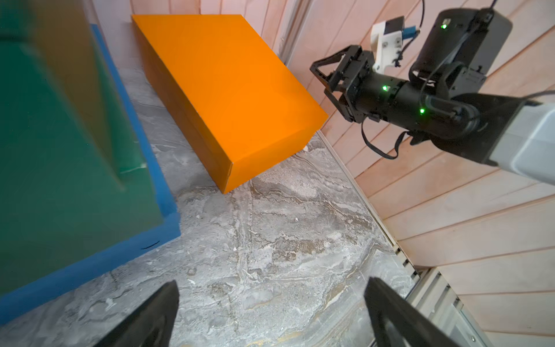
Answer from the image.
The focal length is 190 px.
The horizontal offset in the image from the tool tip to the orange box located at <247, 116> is 4.3 centimeters left.
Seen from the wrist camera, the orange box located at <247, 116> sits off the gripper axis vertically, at 2.4 centimeters up.
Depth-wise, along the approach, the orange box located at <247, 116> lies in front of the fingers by 28.0 centimeters.
